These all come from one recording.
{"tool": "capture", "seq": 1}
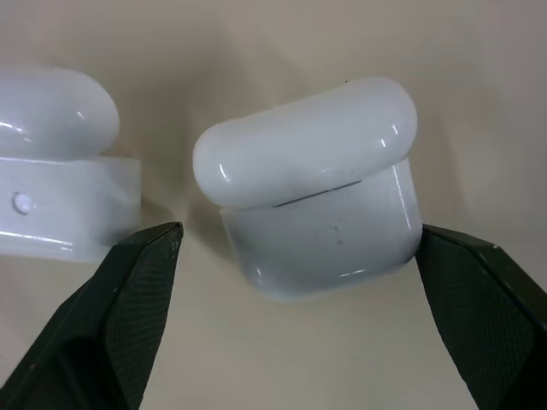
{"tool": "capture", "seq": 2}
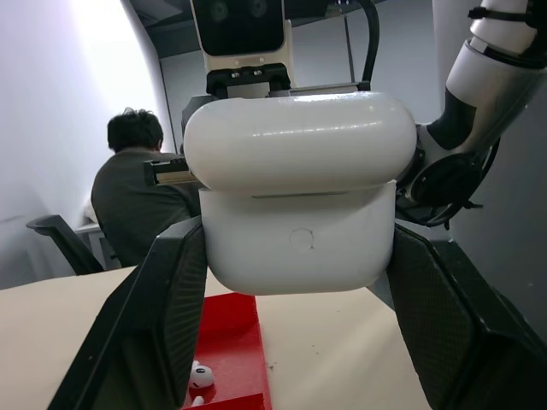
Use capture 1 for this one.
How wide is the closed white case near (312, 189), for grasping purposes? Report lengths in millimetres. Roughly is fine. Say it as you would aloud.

Fifty-one millimetres.

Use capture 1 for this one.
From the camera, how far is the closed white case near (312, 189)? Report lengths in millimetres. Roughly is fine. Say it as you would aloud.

Eighty-one millimetres.

